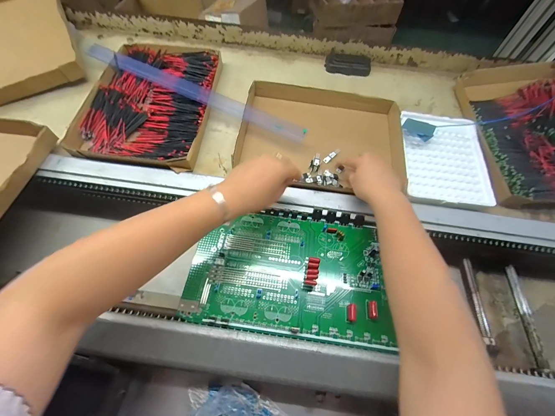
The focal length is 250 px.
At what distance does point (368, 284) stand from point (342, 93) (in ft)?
1.272

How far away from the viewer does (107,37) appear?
0.626 m

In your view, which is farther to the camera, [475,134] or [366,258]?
[475,134]

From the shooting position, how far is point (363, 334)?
1.087 ft

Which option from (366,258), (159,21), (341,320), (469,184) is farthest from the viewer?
(159,21)

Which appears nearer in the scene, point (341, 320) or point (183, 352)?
point (183, 352)

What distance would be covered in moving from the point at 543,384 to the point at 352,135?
0.451 m

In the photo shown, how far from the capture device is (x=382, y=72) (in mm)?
602

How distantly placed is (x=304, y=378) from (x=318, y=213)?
23.0cm

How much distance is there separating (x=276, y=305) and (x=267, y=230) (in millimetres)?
116

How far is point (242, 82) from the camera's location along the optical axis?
1.849 feet

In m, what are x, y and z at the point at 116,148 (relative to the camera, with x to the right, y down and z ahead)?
(-0.303, -0.112, 0.463)

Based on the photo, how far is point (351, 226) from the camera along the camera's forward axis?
41.3cm

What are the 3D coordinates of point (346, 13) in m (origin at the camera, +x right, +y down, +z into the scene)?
(0.535, -1.501, 1.898)

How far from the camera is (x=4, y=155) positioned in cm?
42.7

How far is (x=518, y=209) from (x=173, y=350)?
2.068 feet

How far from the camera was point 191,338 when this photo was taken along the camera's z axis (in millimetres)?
312

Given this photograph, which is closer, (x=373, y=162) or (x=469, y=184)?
(x=373, y=162)

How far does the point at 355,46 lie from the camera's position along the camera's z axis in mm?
589

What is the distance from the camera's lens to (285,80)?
564 mm

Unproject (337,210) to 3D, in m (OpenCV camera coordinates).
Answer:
(0.100, 0.005, 0.408)

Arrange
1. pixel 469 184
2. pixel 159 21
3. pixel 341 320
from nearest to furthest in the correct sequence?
pixel 341 320, pixel 469 184, pixel 159 21

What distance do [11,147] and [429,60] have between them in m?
0.885
